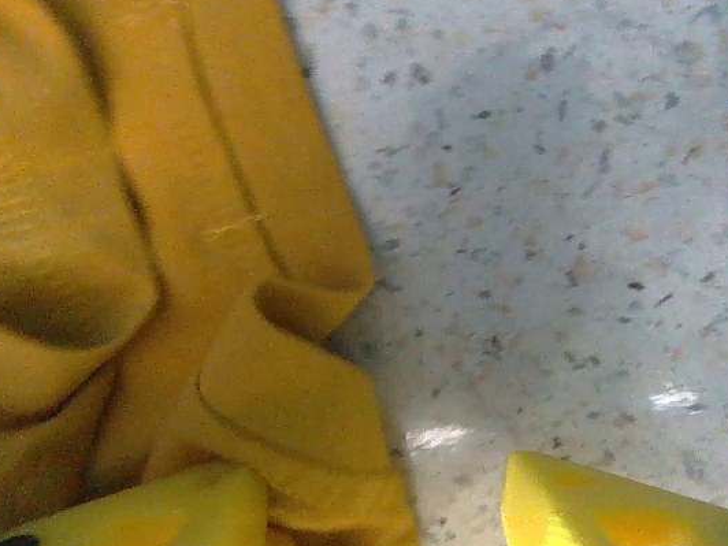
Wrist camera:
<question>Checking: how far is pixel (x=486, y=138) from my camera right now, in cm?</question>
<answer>Roughly 8.4 cm</answer>
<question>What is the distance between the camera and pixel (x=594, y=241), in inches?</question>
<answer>Roughly 3.3 in</answer>
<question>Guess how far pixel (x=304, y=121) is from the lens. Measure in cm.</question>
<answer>Roughly 8.7 cm</answer>
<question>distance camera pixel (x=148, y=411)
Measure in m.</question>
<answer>Roughly 0.103 m</answer>
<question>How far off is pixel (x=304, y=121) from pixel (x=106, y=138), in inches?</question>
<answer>Roughly 1.4 in</answer>
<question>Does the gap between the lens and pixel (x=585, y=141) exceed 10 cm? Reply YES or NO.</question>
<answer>NO</answer>
